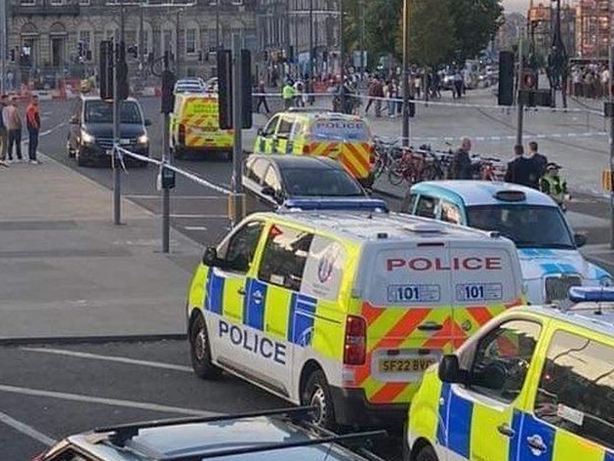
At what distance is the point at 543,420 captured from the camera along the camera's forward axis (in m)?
9.19

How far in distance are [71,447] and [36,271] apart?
17084 millimetres

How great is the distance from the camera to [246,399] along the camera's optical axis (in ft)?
51.3

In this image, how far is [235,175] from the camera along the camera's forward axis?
74.9 ft

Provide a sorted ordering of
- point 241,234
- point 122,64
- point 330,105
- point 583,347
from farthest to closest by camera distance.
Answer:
point 330,105, point 122,64, point 241,234, point 583,347

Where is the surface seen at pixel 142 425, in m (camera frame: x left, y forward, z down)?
(0.75, 7.77, 0.89)

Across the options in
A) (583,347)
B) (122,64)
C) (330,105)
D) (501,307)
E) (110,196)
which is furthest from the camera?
(330,105)

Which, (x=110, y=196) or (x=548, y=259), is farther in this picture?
(x=110, y=196)

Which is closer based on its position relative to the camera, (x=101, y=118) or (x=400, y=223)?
(x=400, y=223)

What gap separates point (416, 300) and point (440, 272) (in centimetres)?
29

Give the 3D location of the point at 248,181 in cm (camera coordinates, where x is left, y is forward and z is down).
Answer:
(100, 2916, -84)

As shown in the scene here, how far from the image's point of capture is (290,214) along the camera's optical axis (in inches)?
603

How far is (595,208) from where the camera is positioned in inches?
1380

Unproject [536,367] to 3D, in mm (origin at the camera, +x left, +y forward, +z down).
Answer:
(-1276, 9439, 763)

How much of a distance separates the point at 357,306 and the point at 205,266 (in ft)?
11.3

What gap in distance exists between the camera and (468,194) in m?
20.2

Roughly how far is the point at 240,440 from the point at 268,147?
30866mm

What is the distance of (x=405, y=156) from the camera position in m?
39.0

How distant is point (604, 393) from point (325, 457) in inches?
82.7

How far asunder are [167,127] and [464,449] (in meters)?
19.0

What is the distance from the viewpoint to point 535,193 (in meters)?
20.2

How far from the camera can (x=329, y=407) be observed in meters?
13.4

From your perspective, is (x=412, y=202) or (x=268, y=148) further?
(x=268, y=148)
